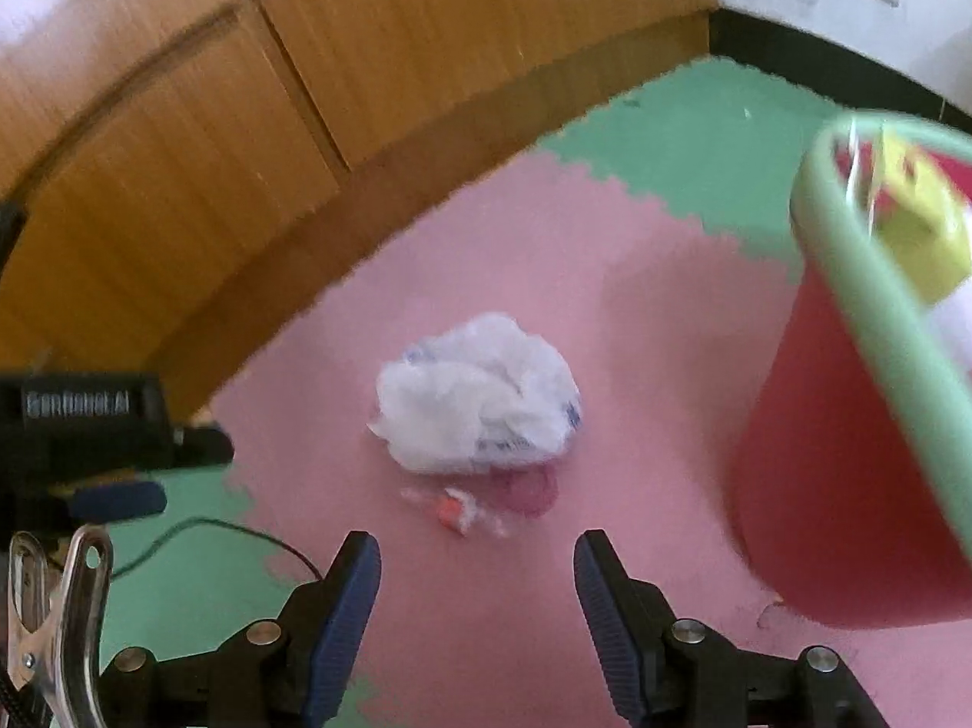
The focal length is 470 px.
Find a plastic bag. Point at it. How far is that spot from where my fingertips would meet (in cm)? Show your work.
Where the fingertips would meet: at (481, 549), depth ≈ 12.9 cm
Plastic bag: at (476, 398), depth ≈ 34.9 cm
Ahead = object depth − fingertip depth = 34.9 − 12.9 = 22.0 cm
Right of the fingertips ≈ -0.2 cm
Down from the fingertips ≈ -5.2 cm
Total distance = √(ahead² + right² + down²) = √(22.0² + (-0.2)² + (-5.2)²) = 22.6 cm
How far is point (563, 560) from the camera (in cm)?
32.6
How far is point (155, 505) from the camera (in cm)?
20.0
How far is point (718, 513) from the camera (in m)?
0.309
